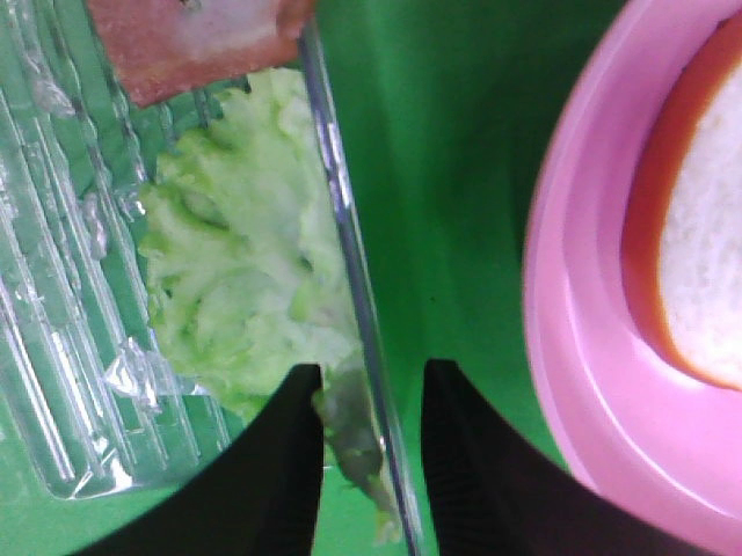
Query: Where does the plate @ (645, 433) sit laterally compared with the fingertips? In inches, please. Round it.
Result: 3 inches to the right
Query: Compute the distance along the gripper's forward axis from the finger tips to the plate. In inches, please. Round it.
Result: 1 inch
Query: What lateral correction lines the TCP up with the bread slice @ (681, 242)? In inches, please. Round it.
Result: 3 inches to the right
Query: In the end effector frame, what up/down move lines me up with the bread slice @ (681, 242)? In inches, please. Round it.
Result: 1 inch up
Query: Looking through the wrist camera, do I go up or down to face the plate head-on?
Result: down
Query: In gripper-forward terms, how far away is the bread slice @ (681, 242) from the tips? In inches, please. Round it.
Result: 1 inch
